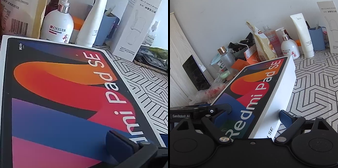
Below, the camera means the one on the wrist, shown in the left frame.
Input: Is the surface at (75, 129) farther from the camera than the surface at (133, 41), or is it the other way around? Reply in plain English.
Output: The surface at (133, 41) lies farther out.
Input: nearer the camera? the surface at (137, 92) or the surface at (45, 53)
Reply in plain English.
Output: The surface at (45, 53) sits closer.
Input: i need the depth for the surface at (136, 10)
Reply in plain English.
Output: 18.4 inches from the camera.
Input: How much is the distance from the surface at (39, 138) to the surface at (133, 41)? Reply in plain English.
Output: 18.1 inches
